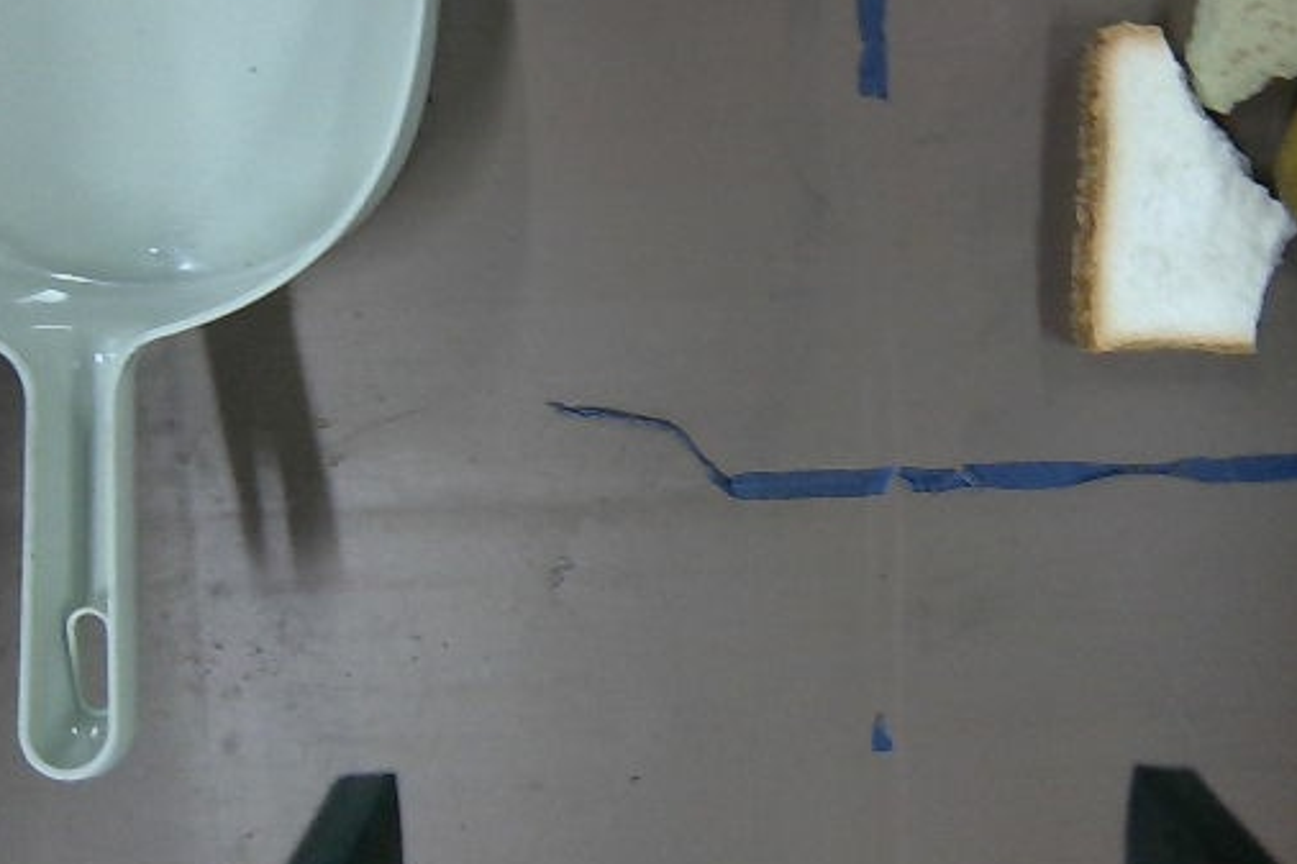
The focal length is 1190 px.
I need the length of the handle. approx. 13.3 cm
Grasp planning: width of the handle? approx. 3.1 cm
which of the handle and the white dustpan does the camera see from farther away the white dustpan
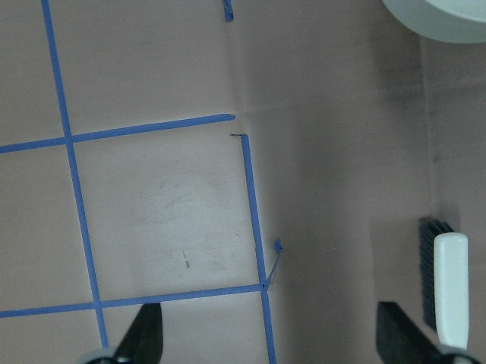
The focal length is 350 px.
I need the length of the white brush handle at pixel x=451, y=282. approx. 14.2 cm
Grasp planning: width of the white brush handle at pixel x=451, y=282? approx. 3.7 cm
